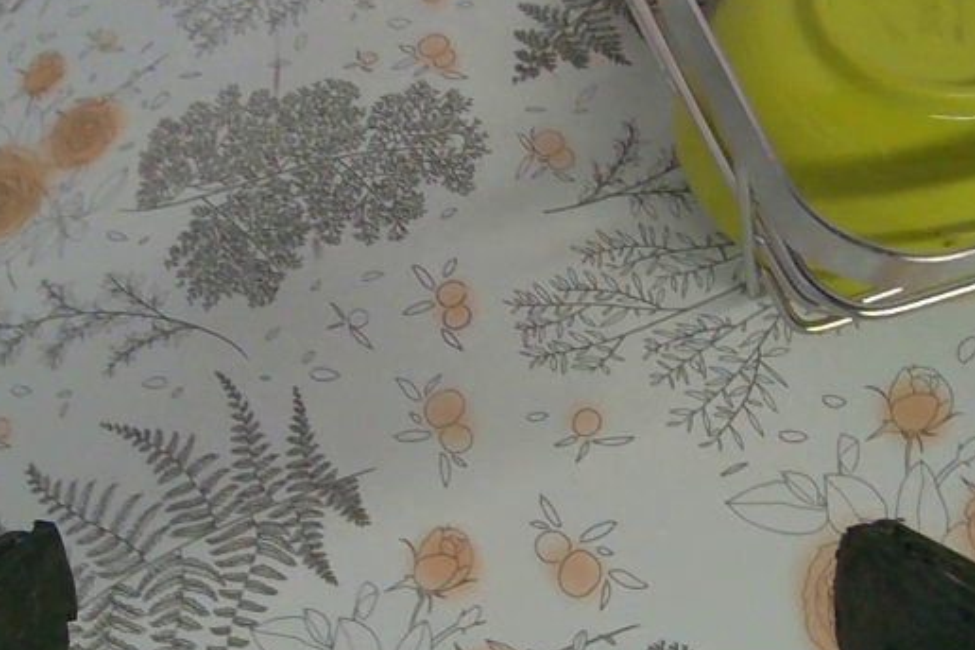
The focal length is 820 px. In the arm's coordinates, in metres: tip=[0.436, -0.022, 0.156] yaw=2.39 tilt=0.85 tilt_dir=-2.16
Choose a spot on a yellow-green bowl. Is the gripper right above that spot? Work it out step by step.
Yellow-green bowl: at (938, 21)
Spot straight below the gripper: (545, 597)
Gap right in the image ≈ 0.101 m
Gap up in the image ≈ 0.118 m
Image right, in the arm's axes = (cos(yaw), sin(yaw)) = (cos(2.39), sin(2.39)) = (-0.731, 0.683)
Image up, in the arm's axes = (-sin(yaw), cos(yaw)) = (-0.683, -0.731)
Move = gap right × image right + gap up × image up = 0.101 × (-0.731, 0.683) + 0.118 × (-0.683, -0.731) = (-0.154, -0.017) m
New position = tip + move = (0.436, -0.022) + (-0.154, -0.017) = (0.282, -0.039) m
Distance to move = √((-0.154)² + (-0.017)²) = 0.155 m
Lined up (within 0.02 m)? 0.155 ≥ 0.02, so no
